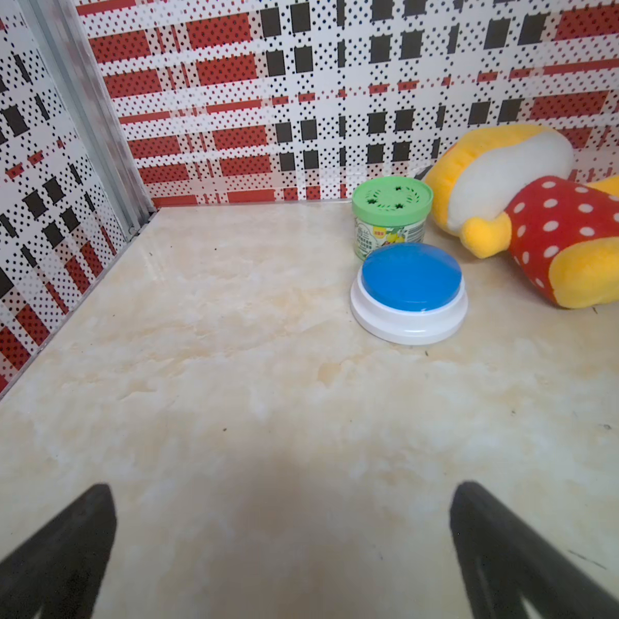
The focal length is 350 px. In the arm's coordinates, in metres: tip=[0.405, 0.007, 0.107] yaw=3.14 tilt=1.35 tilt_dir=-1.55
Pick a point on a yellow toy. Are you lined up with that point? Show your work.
Yellow toy: pixel (591, 246)
Where the gripper would land if lowered straight down: (310, 605)
Gap right in the picture: about 0.191 m
Gap up in the picture: about 0.148 m
Picture right, in the arm's axes = (cos(yaw), sin(yaw)) = (cos(3.14), sin(3.14)) = (-1.000, 0.002)
Picture up, in the arm's axes = (-sin(yaw), cos(yaw)) = (-0.002, -1.000)
Move = gap right * picture right + gap up * picture up = 0.191 * (-1.000, 0.002) + 0.148 * (-0.002, -1.000) = (-0.191, -0.148) m
New position = tip + move = (0.405, 0.007) + (-0.191, -0.148) = (0.214, -0.141) m
Distance to move = sqrt((-0.191)^2 + (-0.148)^2) = 0.242 m
Lined up (within 0.02 m)? 0.242 >= 0.02, so no
